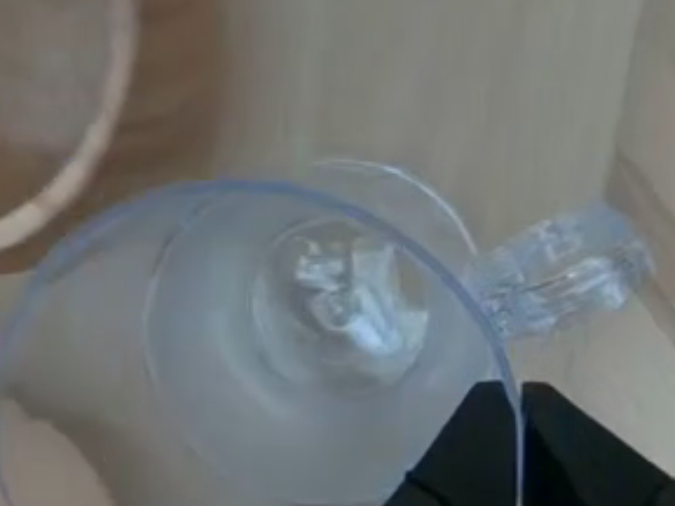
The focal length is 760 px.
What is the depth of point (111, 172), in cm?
13.3
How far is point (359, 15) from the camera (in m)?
0.178
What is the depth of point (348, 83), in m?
0.180
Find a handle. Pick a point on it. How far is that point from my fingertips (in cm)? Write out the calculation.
Where the fingertips would meet: at (517, 423), depth ≈ 11.0 cm
Handle: at (573, 268), depth ≈ 13.8 cm
Ahead = object depth - fingertip depth = 13.8 - 11.0 = 2.8 cm
Right of the fingertips ≈ 1.3 cm
Down from the fingertips ≈ -2.3 cm
Distance = √(ahead² + right² + down²) = √(2.8² + 1.3² + (-2.3)²) = 3.8 cm
